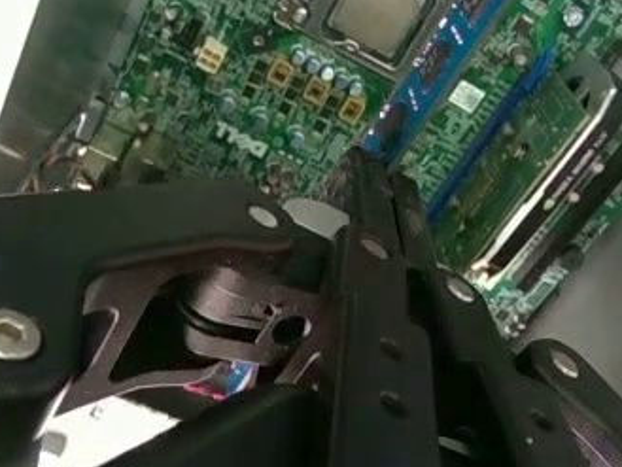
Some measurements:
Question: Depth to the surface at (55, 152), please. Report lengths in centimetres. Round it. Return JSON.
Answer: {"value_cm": 32}

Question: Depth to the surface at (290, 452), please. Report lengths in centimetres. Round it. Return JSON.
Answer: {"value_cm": 8}

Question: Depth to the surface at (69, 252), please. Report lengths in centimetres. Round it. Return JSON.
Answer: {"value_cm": 9}

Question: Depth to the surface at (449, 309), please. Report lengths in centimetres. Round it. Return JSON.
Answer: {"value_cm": 13}

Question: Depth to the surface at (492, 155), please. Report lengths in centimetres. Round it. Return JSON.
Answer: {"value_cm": 33}

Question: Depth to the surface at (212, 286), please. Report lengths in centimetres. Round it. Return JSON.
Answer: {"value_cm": 11}

